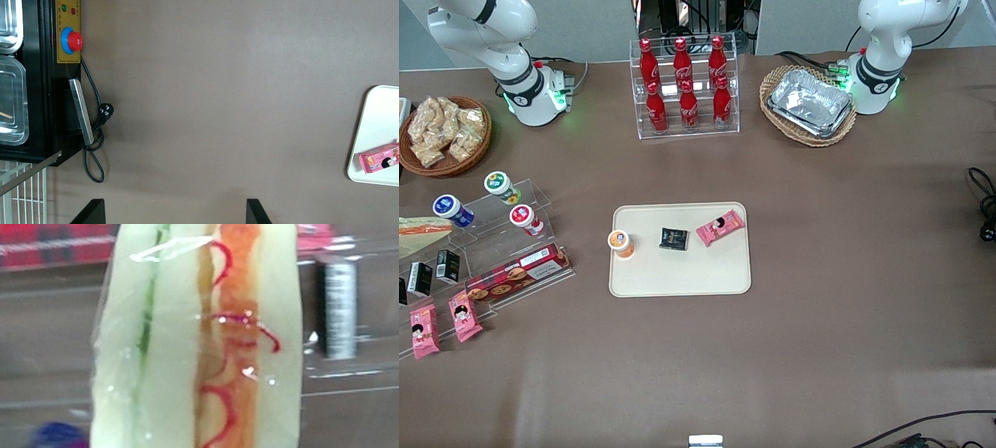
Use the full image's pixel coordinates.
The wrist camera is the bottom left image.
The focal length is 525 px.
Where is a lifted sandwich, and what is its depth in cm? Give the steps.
Position in the image: (197, 350)
Endpoints: (94, 358), (302, 361)
Span in pixels = sqrt((302 - 94)**2 + (361 - 358)**2) = 208 px
Physical span ~ 4.8 cm
Distance = focal length * physical span / span in pixels = 525 * 4.8 / 208 = 12.1 cm
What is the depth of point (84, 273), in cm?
53.5
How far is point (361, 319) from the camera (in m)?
0.531
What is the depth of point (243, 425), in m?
0.109
